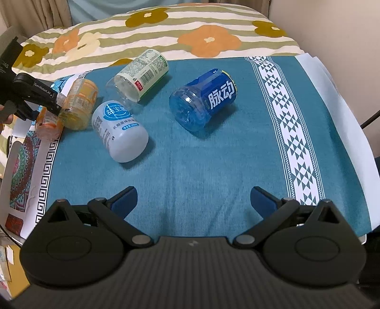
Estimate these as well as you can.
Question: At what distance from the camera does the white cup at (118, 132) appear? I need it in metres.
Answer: 0.201 m

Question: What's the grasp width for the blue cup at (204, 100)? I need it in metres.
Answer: 0.059 m

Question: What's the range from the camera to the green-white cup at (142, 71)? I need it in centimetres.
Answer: 26.1 cm

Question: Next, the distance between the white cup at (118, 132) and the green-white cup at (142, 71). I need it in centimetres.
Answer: 12.1 cm

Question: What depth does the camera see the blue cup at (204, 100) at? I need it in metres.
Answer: 0.222 m

